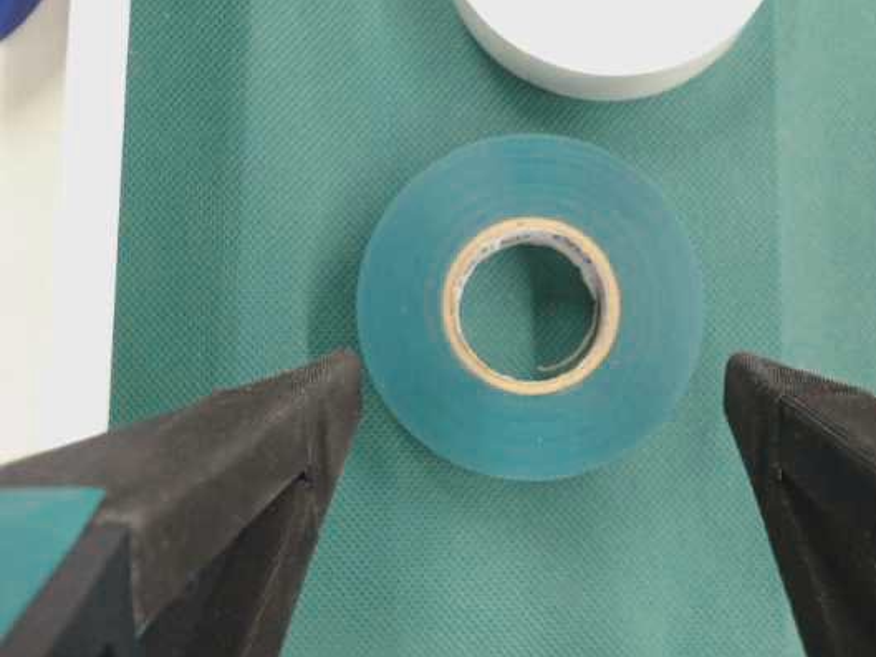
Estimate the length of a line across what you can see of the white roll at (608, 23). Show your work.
Real size ~ 6.1 cm
Opposite edges: (464, 23), (747, 23)
Apparent size = 747 - 464 = 283 px
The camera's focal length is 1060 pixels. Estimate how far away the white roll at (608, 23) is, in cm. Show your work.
Distance = focal length * real size / apparent size = 1060 * 6.1 / 283 = 22.8 cm
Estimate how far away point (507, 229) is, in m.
0.219
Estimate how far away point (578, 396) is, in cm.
21.6
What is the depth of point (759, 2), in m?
0.222
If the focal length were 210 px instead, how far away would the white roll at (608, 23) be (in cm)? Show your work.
Distance = focal length * real size / apparent size = 210 * 6.1 / 283 = 4.5 cm
